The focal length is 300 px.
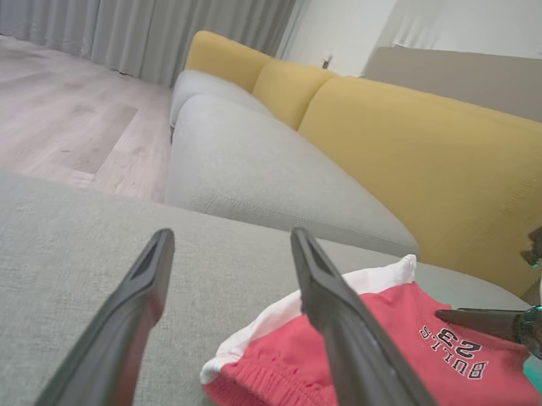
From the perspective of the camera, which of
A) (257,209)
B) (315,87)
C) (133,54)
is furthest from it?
(133,54)

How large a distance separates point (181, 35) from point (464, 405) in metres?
3.628

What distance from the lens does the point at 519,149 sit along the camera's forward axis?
2.242ft

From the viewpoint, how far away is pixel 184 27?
10.109 feet

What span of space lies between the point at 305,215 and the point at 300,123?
120.1 cm

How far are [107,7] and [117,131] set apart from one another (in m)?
2.156

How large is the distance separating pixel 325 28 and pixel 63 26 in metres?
2.519

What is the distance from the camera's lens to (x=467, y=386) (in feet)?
0.780

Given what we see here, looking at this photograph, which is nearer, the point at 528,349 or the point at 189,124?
the point at 528,349

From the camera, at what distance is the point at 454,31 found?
5.342 feet

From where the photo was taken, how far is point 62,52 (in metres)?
2.816

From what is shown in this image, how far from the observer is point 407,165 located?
916 mm

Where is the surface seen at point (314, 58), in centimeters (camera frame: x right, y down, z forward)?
(34.2, -114.7, 247.2)

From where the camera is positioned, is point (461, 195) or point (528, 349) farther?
point (461, 195)

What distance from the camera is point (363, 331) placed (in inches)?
2.74

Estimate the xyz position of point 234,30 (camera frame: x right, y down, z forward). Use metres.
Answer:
(-0.391, -1.867, 3.240)

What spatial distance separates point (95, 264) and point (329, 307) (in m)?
0.194

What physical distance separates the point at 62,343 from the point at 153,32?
3.584 meters

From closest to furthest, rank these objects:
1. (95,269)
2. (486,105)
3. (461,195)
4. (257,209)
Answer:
(95,269) → (257,209) → (461,195) → (486,105)

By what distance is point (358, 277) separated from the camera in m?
0.325

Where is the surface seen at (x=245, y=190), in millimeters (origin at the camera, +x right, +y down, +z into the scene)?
(-48, -23, 565)

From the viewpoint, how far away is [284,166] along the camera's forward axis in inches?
28.96

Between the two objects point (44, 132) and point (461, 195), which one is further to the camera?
point (44, 132)
